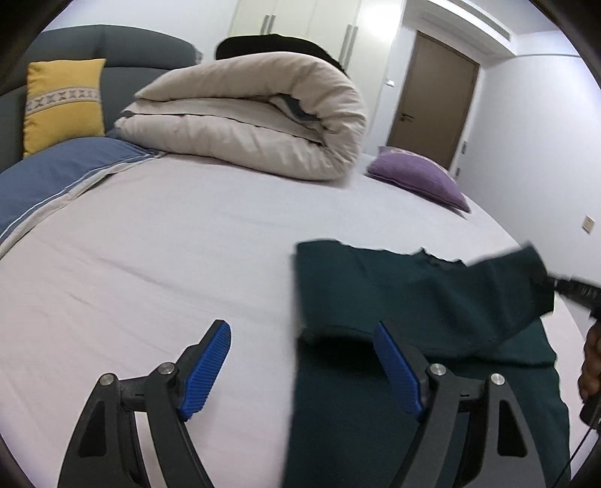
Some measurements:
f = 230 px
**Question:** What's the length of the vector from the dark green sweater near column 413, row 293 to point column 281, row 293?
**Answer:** Approx. 6.9 inches.

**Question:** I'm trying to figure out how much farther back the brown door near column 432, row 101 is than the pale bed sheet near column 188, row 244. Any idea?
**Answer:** Approx. 66.7 inches.

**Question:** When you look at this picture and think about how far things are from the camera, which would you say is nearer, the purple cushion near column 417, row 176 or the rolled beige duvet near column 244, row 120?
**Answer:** The rolled beige duvet.

